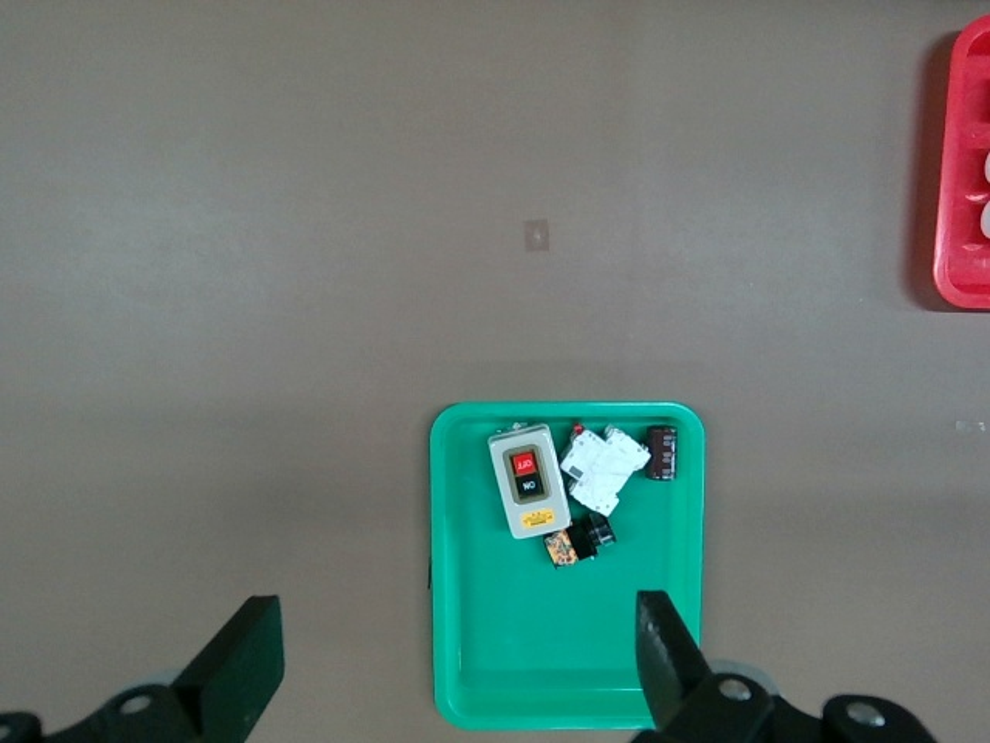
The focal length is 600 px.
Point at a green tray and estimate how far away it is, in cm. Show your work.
Position in the image: (534, 653)
Endpoints: (432, 565), (701, 565)
Span in pixels = 701 - 432 = 269 px
Actual span ~ 26.5 cm
Depth = focal length * actual span / span in pixels = 600 * 26.5 / 269 = 59.1 cm
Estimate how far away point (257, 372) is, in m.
0.594
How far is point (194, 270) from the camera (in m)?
0.584
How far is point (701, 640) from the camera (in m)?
0.620
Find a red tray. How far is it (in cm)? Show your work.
Position in the image: (964, 192)
Endpoints: (962, 33), (962, 307)
Span in pixels = 307 - 33 = 274 px
Actual span ~ 24.9 cm
Depth = focal length * actual span / span in pixels = 600 * 24.9 / 274 = 54.5 cm
